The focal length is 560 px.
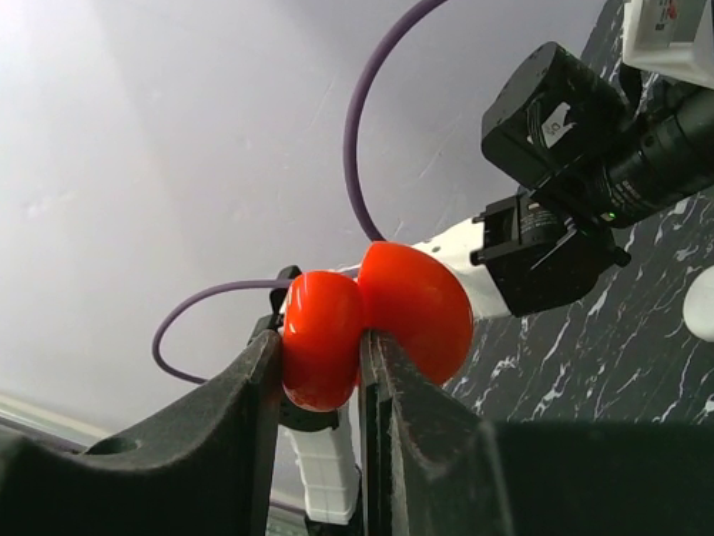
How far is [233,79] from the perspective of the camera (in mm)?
851

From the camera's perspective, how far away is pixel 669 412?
362 mm

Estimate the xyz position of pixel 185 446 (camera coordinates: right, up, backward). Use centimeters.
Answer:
(-2.1, -2.2, -6.8)

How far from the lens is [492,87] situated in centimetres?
84.2

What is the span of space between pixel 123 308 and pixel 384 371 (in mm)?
946

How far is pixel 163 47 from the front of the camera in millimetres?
842

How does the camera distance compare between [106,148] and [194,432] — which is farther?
[106,148]

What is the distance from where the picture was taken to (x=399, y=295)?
144 millimetres

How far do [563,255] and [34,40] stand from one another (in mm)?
865

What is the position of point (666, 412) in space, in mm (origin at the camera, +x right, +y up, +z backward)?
(203, -95, -365)

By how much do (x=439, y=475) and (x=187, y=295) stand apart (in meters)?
0.95

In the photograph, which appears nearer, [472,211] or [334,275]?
[334,275]

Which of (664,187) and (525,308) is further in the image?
(525,308)

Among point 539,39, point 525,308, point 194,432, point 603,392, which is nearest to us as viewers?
point 194,432

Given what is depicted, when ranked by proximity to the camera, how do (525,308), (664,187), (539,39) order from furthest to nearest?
1. (539,39)
2. (525,308)
3. (664,187)

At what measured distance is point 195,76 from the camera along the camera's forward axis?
0.85m

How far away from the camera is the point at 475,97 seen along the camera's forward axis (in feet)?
2.78

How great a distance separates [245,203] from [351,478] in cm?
47.0

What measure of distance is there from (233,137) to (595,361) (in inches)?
24.83

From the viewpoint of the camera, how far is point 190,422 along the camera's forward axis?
0.08 m

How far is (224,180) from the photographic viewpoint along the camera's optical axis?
0.89 meters

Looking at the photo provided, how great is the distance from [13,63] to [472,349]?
0.82m

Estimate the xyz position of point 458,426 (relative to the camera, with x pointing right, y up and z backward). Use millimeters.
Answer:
(15, -23, -80)
